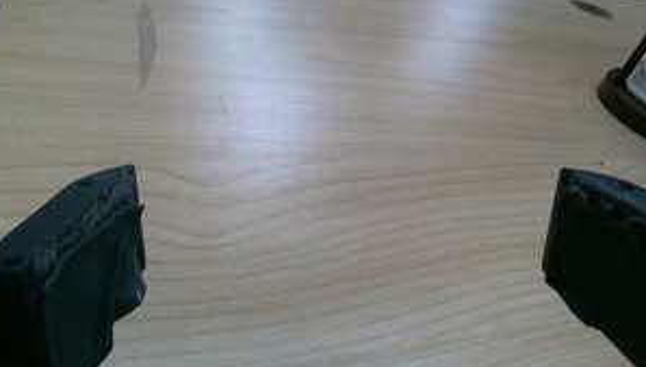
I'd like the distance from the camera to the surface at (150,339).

About 0.125 metres from the camera.

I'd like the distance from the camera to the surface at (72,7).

About 0.253 metres from the camera.

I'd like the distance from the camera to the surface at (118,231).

About 0.080 metres from the camera.

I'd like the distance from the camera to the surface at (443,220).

About 0.194 metres from the camera.

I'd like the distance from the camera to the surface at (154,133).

About 0.190 metres from the camera.

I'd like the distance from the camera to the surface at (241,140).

About 0.201 metres from the camera.

